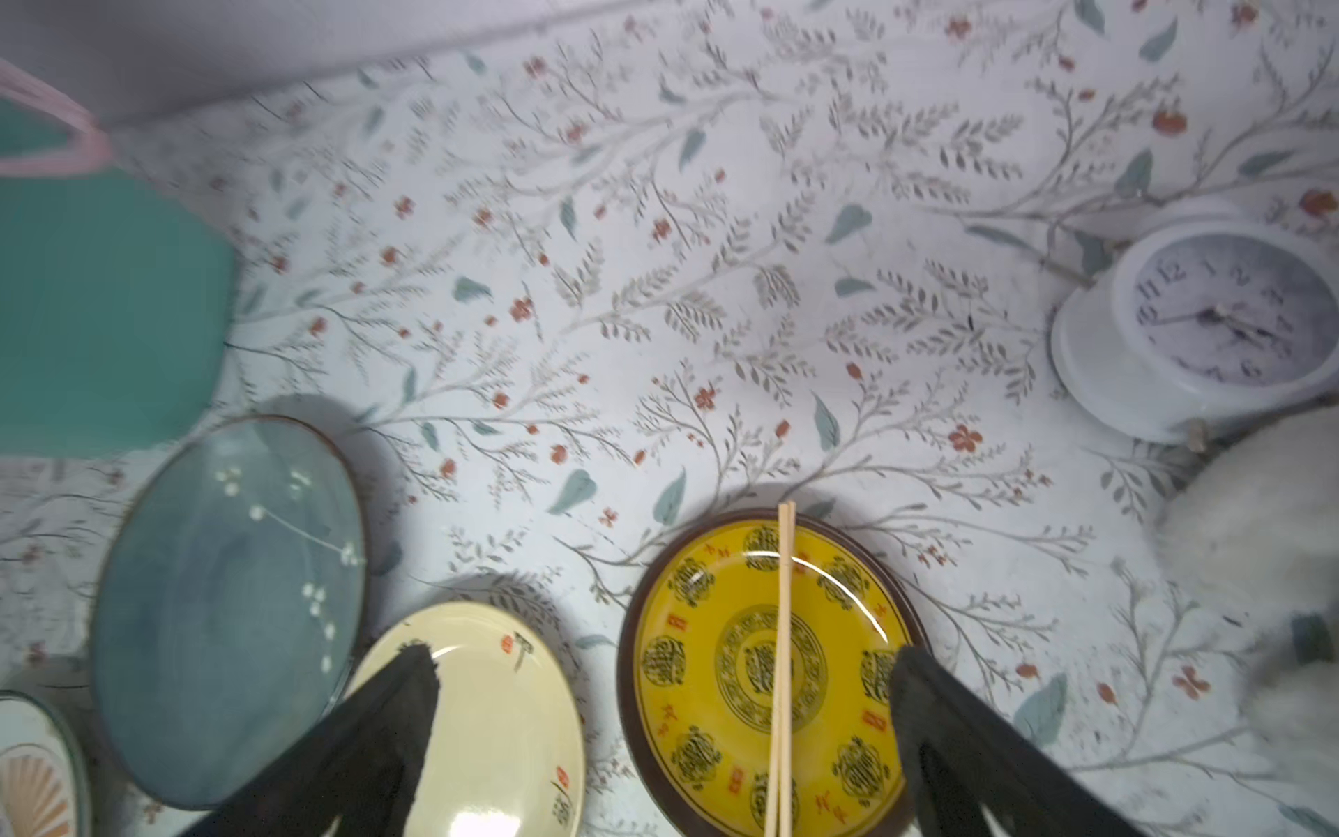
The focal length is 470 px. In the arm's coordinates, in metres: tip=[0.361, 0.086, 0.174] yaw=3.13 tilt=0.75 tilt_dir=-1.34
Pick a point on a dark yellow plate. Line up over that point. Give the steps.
Dark yellow plate: at (699, 629)
Spot straight below the gripper: (734, 594)
Gap right in the image ≈ -0.020 m
Gap up in the image ≈ -0.016 m
Image right, in the arm's axes = (cos(yaw), sin(yaw)) = (cos(3.13), sin(3.13)) = (-1.000, 0.012)
Image up, in the arm's axes = (-sin(yaw), cos(yaw)) = (-0.012, -1.000)
Move = gap right × image right + gap up × image up = -0.020 × (-1.000, 0.012) + (-0.016) × (-0.012, -1.000) = (0.020, 0.016) m
Target = tip + move = (0.361, 0.086) + (0.020, 0.016) = (0.381, 0.102) m
Length of the move = √(0.020² + 0.016²) = 0.026 m
Lined up before moving (within 0.02 m)? 0.026 ≥ 0.02, so no
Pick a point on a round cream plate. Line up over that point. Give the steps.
Round cream plate: at (504, 771)
Spot straight below the gripper: (734, 594)
Gap right in the image ≈ -0.129 m
Gap up in the image ≈ -0.089 m
Image right, in the arm's axes = (cos(yaw), sin(yaw)) = (cos(3.13), sin(3.13)) = (-1.000, 0.012)
Image up, in the arm's axes = (-sin(yaw), cos(yaw)) = (-0.012, -1.000)
Move = gap right × image right + gap up × image up = -0.129 × (-1.000, 0.012) + (-0.089) × (-0.012, -1.000) = (0.130, 0.087) m
Target = tip + move = (0.361, 0.086) + (0.130, 0.087) = (0.491, 0.173) m
Length of the move = √(0.130² + 0.087²) = 0.156 m
Lined up before moving (within 0.02 m)? 0.156 ≥ 0.02, so no
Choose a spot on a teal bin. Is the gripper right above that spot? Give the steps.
Teal bin: at (118, 271)
Spot straight below the gripper: (734, 594)
Gap right in the image ≈ -0.394 m
Gap up in the image ≈ 0.185 m
Image right, in the arm's axes = (cos(yaw), sin(yaw)) = (cos(3.13), sin(3.13)) = (-1.000, 0.012)
Image up, in the arm's axes = (-sin(yaw), cos(yaw)) = (-0.012, -1.000)
Move = gap right × image right + gap up × image up = -0.394 × (-1.000, 0.012) + 0.185 × (-0.012, -1.000) = (0.392, -0.190) m
Target = tip + move = (0.361, 0.086) + (0.392, -0.190) = (0.753, -0.104) m
Length of the move = √(0.392² + (-0.190)²) = 0.436 m
Lined up (within 0.02 m)? 0.436 ≥ 0.02, so no
